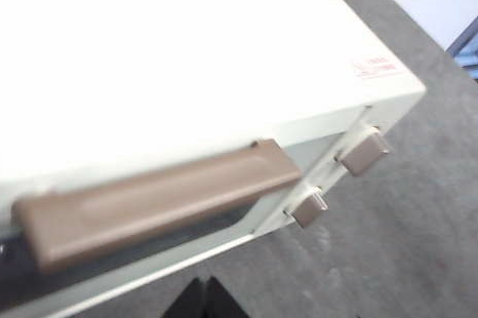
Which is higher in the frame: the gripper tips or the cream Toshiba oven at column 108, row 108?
the cream Toshiba oven at column 108, row 108
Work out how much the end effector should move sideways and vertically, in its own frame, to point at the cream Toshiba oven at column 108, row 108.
left by 4.2 centimetres, then up by 3.0 centimetres
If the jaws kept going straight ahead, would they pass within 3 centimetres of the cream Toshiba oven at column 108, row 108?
no
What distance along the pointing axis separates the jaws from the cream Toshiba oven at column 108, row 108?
8.7 centimetres
